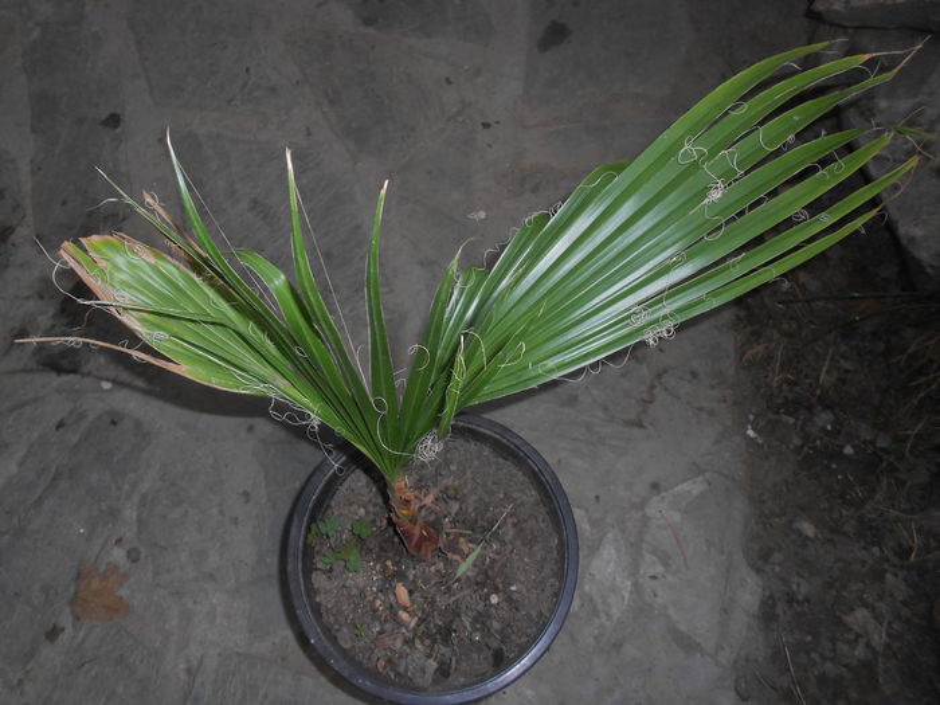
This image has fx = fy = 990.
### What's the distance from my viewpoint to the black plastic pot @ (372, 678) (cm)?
84.3 centimetres

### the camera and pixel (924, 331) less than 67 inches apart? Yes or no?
yes

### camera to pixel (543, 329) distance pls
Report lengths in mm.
713 millimetres

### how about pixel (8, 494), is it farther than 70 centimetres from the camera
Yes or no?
yes

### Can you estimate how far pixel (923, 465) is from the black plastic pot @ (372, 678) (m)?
0.663 metres

